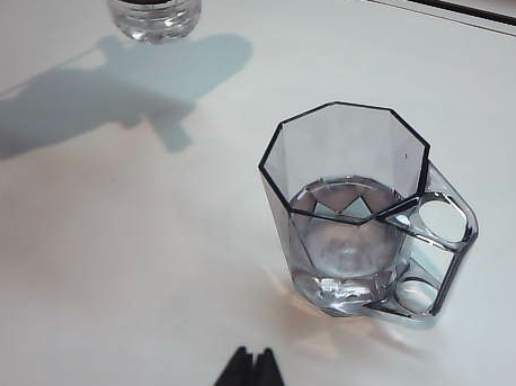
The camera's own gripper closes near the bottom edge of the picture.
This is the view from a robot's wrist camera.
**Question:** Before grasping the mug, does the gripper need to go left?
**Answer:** No.

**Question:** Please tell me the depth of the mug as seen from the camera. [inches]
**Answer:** Roughly 11.5 inches from the viewpoint.

